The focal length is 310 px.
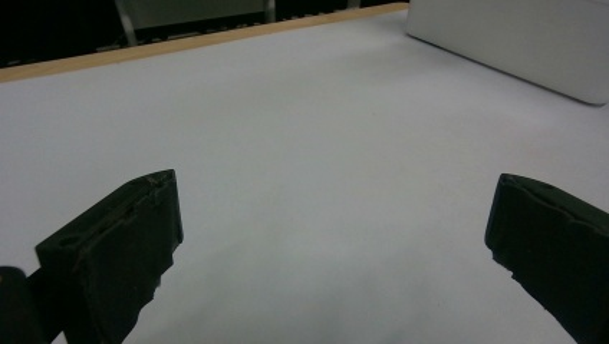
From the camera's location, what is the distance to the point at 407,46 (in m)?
0.430

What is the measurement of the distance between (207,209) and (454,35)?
0.385 meters

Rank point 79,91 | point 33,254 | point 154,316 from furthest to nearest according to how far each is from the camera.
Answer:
point 79,91 > point 33,254 > point 154,316

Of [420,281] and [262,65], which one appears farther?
[262,65]

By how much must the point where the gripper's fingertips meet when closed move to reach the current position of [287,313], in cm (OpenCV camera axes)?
(-1.8, 6.2, 4.0)

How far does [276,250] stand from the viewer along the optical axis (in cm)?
18.0

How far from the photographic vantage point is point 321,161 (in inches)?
9.47

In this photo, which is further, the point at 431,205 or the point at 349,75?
the point at 349,75

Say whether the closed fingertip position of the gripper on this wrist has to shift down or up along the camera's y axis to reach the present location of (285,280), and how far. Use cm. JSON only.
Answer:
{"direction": "down", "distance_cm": 5.0}

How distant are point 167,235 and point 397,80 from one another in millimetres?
328

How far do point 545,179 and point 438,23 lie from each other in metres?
0.269

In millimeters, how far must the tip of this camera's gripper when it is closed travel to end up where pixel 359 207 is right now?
99

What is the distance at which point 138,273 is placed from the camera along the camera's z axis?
6.9 cm

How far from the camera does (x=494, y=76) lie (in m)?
0.371

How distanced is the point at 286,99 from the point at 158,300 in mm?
212

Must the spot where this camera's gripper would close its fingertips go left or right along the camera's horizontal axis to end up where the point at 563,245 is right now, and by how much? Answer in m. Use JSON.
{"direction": "right", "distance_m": 0.046}

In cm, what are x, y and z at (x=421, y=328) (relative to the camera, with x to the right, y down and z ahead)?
(5.7, 7.6, 15.0)

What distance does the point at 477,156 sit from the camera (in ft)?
0.835

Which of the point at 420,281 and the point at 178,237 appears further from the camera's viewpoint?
the point at 420,281

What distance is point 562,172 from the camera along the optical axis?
0.244 m

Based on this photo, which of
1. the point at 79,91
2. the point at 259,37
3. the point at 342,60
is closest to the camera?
the point at 79,91

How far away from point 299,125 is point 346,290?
0.155 m

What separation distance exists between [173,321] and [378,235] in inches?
4.74

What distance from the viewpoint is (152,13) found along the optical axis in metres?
1.466

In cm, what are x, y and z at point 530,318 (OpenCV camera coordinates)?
(11.5, 7.4, 15.7)

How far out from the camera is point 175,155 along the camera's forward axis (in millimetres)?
238

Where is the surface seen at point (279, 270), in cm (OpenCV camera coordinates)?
(-1.4, 5.4, 17.1)
